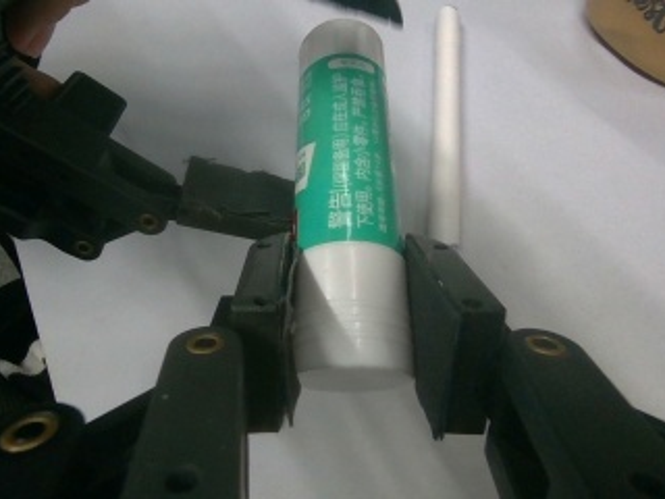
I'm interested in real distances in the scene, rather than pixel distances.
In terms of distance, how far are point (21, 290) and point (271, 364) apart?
0.994 ft

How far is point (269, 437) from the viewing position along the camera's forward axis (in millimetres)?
169

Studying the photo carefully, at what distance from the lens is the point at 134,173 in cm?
12.2

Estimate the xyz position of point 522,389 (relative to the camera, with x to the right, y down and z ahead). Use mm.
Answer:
(26, 19, 64)

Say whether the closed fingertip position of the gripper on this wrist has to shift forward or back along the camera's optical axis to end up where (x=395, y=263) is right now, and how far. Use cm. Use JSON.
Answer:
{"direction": "back", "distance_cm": 3.1}

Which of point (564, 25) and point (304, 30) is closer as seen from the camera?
point (564, 25)

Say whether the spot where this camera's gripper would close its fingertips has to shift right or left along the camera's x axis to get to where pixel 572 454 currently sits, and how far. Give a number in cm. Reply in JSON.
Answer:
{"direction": "right", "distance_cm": 2.5}

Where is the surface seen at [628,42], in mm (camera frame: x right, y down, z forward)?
(133, -94, 212)

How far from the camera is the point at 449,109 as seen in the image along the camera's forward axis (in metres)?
0.213

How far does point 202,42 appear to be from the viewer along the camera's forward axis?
272 millimetres

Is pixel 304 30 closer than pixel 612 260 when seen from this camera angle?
No

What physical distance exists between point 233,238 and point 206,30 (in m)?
0.151

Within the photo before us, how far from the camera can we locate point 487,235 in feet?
0.637

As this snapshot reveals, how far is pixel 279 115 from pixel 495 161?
11.0 cm

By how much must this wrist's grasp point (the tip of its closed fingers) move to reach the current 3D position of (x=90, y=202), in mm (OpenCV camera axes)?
(-67, -19, 5)

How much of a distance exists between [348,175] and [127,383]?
15.1 cm

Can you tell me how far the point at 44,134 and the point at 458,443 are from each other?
160 millimetres

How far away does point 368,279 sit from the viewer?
76 mm

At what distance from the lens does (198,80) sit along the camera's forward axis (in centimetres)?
25.8

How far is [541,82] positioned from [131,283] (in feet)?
0.717

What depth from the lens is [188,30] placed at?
0.914 ft

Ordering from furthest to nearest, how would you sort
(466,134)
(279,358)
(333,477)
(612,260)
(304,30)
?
(304,30) > (466,134) > (612,260) > (333,477) > (279,358)

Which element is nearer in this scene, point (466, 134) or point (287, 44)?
point (466, 134)

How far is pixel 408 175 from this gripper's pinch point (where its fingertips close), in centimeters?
11.2

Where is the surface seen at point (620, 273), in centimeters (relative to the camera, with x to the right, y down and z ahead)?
(11.0, 0.9, 18.1)

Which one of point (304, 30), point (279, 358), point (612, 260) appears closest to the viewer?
point (279, 358)

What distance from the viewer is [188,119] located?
0.804 feet
